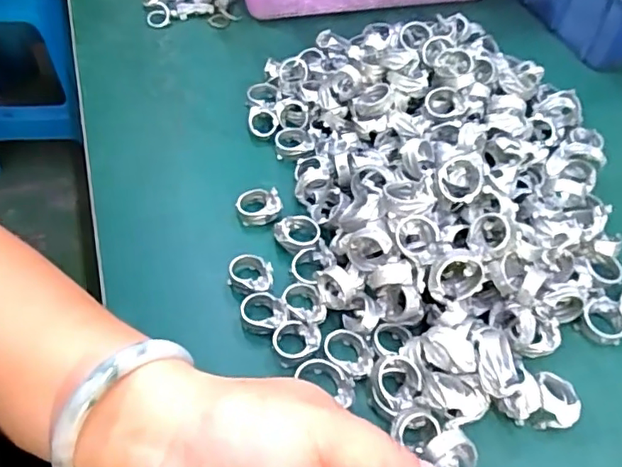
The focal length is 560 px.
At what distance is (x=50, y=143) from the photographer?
1.259 meters

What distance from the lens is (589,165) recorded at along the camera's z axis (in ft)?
1.367

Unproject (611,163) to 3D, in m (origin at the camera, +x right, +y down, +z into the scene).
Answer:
(0.219, -0.052, 0.437)

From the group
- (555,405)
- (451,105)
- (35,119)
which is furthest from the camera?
(35,119)

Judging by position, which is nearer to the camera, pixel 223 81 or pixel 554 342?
pixel 554 342

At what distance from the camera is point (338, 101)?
1.396 ft

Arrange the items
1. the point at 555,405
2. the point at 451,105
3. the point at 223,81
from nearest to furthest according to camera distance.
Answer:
the point at 555,405 < the point at 451,105 < the point at 223,81

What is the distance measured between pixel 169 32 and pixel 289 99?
0.534ft

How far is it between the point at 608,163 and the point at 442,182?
6.72 inches

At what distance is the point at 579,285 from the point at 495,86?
166mm

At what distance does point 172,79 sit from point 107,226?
6.48 inches

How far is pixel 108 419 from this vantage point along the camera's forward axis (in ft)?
0.701

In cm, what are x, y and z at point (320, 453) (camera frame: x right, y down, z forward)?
(0.2, 7.7, 20.3)

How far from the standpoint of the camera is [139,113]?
441 mm

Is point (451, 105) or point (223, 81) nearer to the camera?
point (451, 105)

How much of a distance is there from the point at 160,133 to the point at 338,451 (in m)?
0.302

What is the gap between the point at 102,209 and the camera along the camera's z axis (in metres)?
0.378

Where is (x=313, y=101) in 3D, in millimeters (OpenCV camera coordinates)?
(1, -101, 428)

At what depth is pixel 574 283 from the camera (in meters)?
0.349

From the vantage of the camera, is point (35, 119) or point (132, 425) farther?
point (35, 119)

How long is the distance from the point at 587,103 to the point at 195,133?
0.317 meters

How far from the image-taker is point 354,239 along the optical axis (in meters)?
0.326

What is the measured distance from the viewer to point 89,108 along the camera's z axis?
0.439 m
